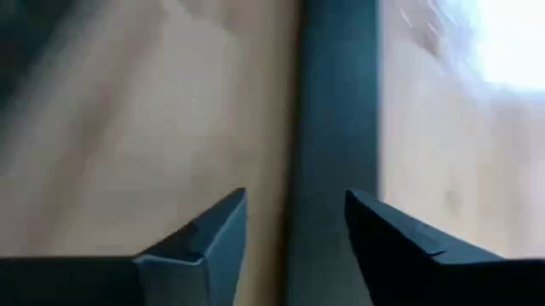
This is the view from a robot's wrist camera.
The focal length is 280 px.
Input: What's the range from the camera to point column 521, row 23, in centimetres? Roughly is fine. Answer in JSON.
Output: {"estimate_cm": 24}
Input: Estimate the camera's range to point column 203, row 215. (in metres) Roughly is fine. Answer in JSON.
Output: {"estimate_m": 0.08}
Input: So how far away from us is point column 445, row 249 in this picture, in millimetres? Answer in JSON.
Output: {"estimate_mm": 61}
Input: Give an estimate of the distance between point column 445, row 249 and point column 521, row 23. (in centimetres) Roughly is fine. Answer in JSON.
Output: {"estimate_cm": 29}
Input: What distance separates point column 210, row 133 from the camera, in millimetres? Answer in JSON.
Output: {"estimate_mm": 126}
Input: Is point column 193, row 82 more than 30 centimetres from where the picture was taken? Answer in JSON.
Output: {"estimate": false}
